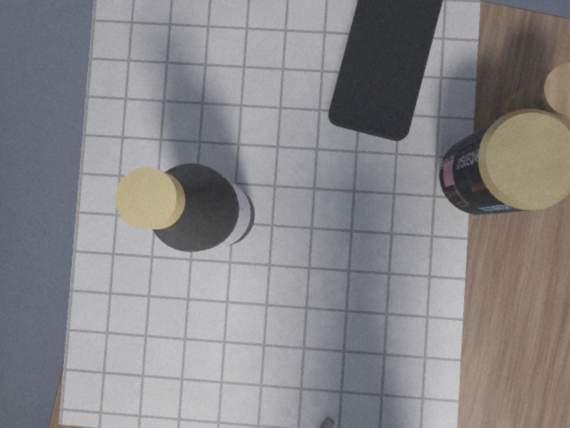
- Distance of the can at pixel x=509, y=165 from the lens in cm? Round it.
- ~35 centimetres.
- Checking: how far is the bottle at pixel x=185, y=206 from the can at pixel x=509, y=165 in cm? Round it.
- ~23 centimetres.
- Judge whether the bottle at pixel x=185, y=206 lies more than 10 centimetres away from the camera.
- Yes.
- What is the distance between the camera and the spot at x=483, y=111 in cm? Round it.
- ~46 centimetres.
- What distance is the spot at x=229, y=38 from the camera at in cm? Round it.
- ~47 centimetres.
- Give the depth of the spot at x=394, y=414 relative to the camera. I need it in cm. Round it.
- ~45 centimetres.
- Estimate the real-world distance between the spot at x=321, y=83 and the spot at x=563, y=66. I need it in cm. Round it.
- ~20 centimetres.
